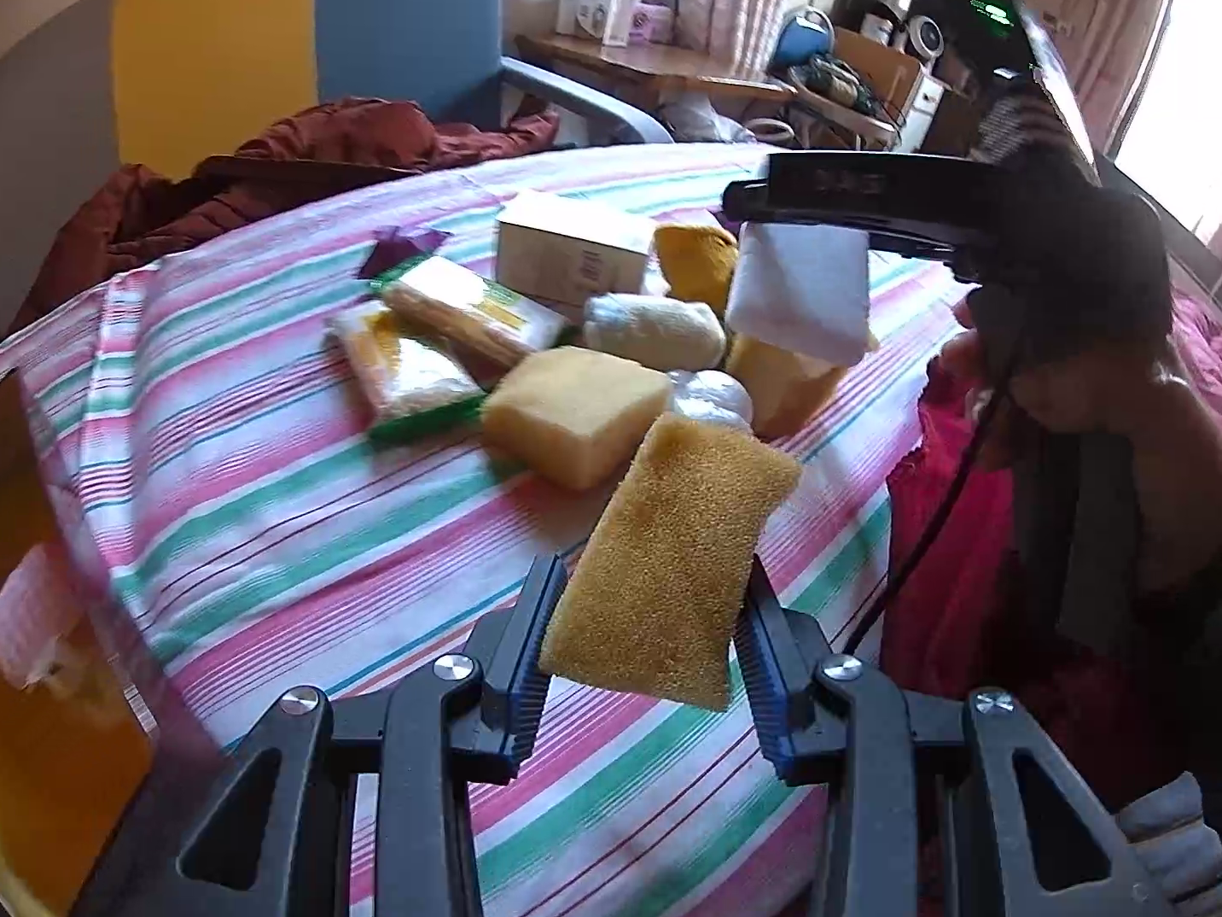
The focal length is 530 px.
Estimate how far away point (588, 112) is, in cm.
72.9
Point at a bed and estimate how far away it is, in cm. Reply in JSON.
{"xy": [274, 516], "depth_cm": 18.7}
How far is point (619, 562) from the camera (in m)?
0.100
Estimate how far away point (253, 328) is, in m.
0.258
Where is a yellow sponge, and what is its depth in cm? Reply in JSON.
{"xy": [673, 558], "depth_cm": 10.0}
